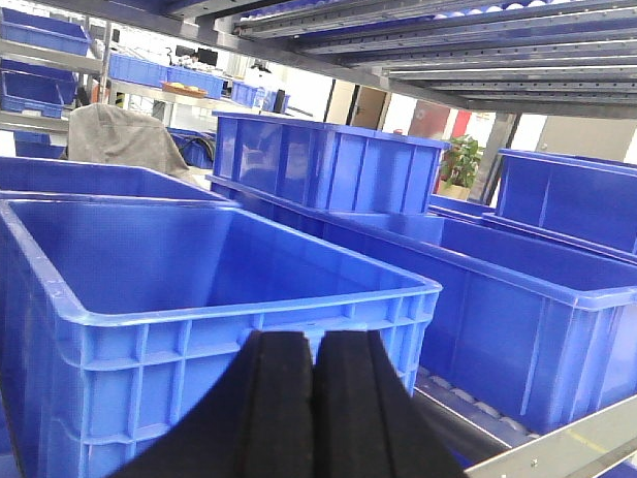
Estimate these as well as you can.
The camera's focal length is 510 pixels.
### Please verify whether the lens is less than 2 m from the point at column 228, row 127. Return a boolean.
true

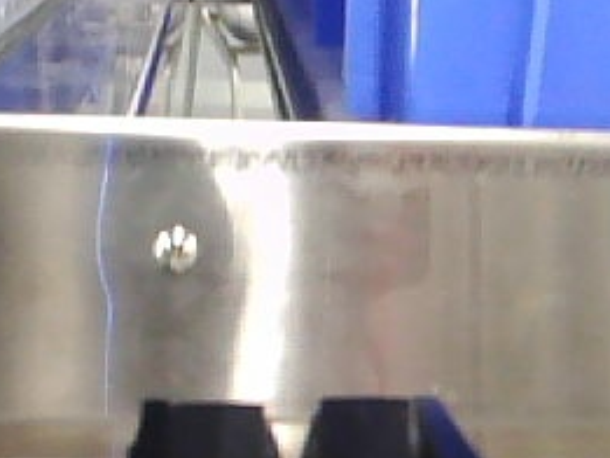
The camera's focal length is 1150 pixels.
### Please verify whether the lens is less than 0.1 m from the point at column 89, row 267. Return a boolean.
false

